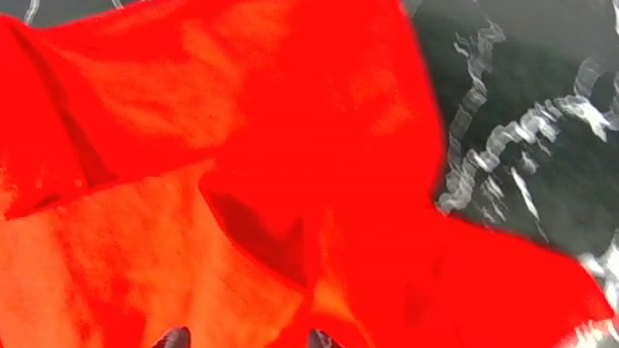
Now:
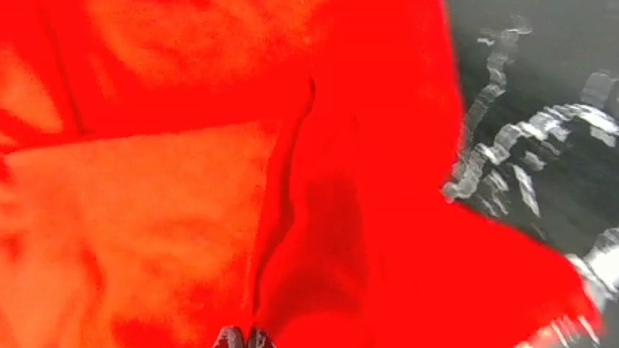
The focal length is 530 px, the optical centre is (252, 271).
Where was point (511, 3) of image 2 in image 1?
[482, 11]
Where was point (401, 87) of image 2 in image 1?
[380, 108]
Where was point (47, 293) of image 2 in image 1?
[63, 346]
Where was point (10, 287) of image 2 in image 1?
[28, 344]
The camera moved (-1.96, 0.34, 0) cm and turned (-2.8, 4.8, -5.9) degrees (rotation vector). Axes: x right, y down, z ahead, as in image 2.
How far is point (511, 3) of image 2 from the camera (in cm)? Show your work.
Match in image 1: (482, 11)
Lens distortion: small
Corrected for the turn = (482, 11) rotated by (2.8, -4.8, 5.9) degrees = (462, 11)
Disparity in x = 462 − 511 = -49 px
Pixels from centre = 462 − 252 = 210 px
Depth = (focal length × move right − pixels from centre × move ahead) / disparity = (530 × (-1.96) − 210 × 0) / (-49) = (-1038.8 − 0) / (-49) = -1038.8 / (-49) = 21.2 cm
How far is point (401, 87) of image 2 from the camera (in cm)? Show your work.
Match in image 1: (380, 108)
Lens distortion: small
Corrected for the turn = (380, 108) rotated by (2.8, -4.8, 5.9) degrees = (353, 94)
Disparity in x = 353 − 401 = -48 px
Pixels from centre = 353 − 252 = 101 px
Depth = (focal length × move right − pixels from centre × move ahead) / disparity = (530 × (-1.96) − 101 × 0) / (-48) = (-1038.8 − 0) / (-48) = -1038.8 / (-48) = 21.6 cm
